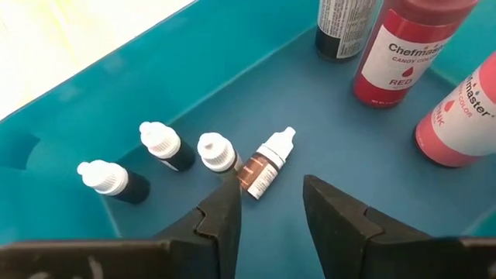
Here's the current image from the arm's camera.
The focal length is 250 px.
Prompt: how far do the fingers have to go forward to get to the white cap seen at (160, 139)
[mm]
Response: 29 mm.

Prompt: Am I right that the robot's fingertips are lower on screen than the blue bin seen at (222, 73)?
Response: Yes.

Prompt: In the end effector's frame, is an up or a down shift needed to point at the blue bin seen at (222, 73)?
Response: Up.

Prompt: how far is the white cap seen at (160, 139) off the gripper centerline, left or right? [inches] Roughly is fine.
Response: Left 2 in.

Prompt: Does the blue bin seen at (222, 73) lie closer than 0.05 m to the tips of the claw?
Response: No.

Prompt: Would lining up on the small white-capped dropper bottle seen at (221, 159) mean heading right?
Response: No.

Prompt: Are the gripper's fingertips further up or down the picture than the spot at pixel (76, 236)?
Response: Up.

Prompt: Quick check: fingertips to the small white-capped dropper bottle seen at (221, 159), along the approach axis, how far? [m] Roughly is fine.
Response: 0.02 m.

